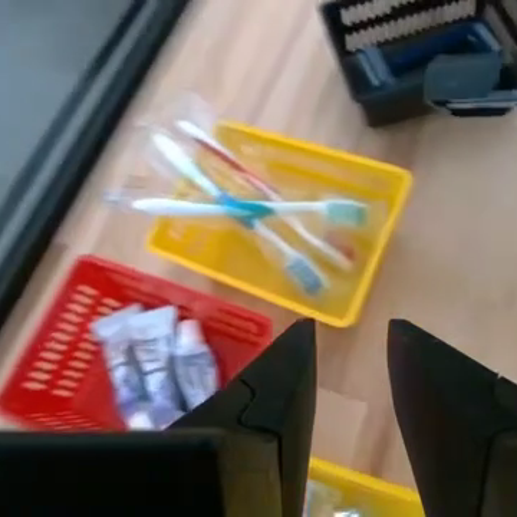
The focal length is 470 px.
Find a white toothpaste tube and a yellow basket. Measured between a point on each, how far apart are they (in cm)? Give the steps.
White toothpaste tube: at (194, 358), depth ≈ 31.6 cm
Yellow basket: at (213, 246), depth ≈ 35.9 cm
Offset across the image ≈ 7.8 cm
Depth offset = 35.9 − 31.6 = 4.3 cm
Total distance = √(offset across the image² + depth offset²) = √(7.8² + 4.3²) = 8.9 cm
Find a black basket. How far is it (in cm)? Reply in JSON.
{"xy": [385, 28], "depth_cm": 40.6}
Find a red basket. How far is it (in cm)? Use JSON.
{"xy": [56, 394], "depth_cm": 32.1}
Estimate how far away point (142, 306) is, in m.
0.346
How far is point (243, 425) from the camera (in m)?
0.061
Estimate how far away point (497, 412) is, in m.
0.063
